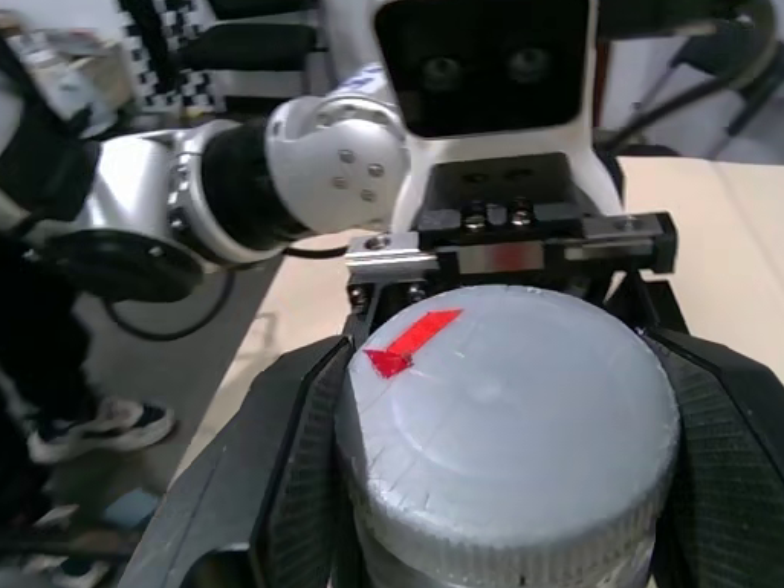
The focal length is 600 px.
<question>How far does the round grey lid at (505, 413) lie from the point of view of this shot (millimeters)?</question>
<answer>77 mm</answer>
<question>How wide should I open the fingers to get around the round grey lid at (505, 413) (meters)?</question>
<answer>0.042 m</answer>
